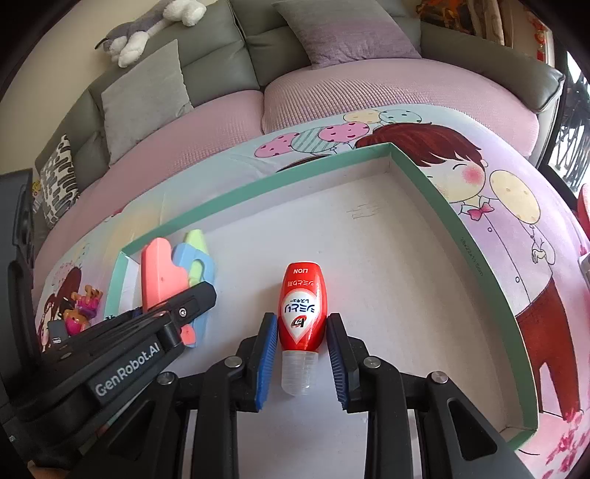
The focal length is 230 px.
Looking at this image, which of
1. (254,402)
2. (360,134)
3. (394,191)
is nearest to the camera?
(254,402)

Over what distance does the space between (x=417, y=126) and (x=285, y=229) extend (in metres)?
0.211

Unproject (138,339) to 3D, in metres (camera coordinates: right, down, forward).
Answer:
(-0.059, 0.029, 0.065)

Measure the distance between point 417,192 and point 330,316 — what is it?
0.114 metres

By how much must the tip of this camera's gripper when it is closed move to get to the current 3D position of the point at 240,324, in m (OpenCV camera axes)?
(-0.041, 0.007, 0.018)

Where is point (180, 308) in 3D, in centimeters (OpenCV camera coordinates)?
(-6.6, 2.7, 11.2)

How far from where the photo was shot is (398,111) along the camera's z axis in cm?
25.1

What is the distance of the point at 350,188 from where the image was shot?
0.605ft

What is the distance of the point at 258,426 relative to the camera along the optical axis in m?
0.108

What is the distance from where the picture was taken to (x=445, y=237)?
0.131m

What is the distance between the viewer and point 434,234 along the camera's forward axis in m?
0.142

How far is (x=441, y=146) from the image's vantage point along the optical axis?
0.602ft

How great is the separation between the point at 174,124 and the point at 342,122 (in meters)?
0.563

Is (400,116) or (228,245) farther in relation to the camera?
(400,116)

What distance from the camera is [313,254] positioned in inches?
6.33

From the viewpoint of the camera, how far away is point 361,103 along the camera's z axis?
317 millimetres

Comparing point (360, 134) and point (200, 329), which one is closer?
point (200, 329)

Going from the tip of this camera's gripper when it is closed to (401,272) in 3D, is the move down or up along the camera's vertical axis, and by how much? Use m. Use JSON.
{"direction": "up", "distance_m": 0.029}

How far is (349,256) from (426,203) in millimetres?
71

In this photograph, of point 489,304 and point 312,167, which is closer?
point 489,304

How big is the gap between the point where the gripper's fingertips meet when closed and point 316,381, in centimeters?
3.6

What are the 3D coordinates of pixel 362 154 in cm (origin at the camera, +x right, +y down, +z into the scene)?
(5.3, -8.8, 16.9)

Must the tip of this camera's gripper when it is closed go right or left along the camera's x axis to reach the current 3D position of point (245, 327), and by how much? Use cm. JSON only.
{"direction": "left", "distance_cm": 3.7}

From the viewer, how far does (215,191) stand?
0.788 feet

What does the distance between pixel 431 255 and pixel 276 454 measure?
0.530 feet

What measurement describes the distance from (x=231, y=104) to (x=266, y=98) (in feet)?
0.336

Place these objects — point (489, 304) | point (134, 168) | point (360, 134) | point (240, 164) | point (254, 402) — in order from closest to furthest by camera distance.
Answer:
point (254, 402), point (489, 304), point (360, 134), point (240, 164), point (134, 168)
